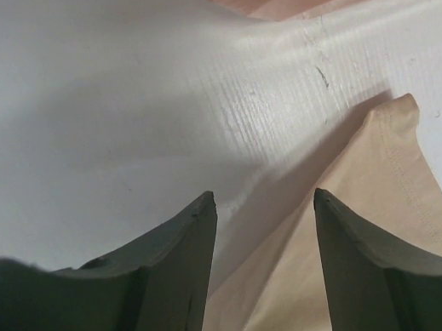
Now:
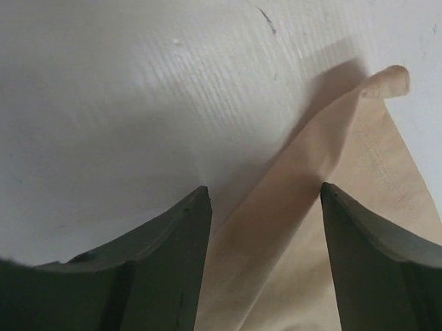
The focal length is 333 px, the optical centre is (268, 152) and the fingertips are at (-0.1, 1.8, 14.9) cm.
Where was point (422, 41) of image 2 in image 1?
out of view
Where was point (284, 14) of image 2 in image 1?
[336, 71]
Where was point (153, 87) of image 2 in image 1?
[231, 124]
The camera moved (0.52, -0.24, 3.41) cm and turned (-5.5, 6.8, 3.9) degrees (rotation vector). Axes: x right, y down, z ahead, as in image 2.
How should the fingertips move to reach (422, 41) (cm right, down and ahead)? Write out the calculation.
Match in image 1: out of view, so can't triangulate
Depth by eye ≈ 18.7 cm
Right of the camera ≈ 8.8 cm
Down from the camera ≈ -6.3 cm
Offset = (right, down, depth) - fingertips = (8.8, -6.3, 18.7) - (-0.1, 1.8, 14.9) = (8.9, -8.1, 3.8) cm
Between the fingers? no
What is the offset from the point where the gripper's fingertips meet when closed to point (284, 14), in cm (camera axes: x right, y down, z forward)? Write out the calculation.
Match in image 1: (336, 71)
Lens distortion: small
Without the rotation = (336, 71) rotated by (5.5, -6.8, -3.9) degrees = (290, 35)
Shift in y = 35 - 14 = 21 px
Pixels from centre = 35 - 152 = -117 px
Depth = (focal length × move down - pixels from centre × move ahead) / shift = (333 × (-0.24) - (-117) × 3.41) / 21 = (-79.92 - (-398.97)) / 21 = 319.05 / 21 = 15.2 cm
Right of the camera = (x - centre x) × depth / focal length = (284 - 268) × 15.2 / 333 = 0.7 cm
Down from the camera = (y - centre y) × depth / focal length = (14 - 152) × 15.2 / 333 = -6.3 cm
Offset = (right, down, depth) - fingertips = (0.7, -6.3, 15.2) - (-0.1, 1.8, 14.9) = (0.8, -8.1, 0.3) cm
Between the fingers? no
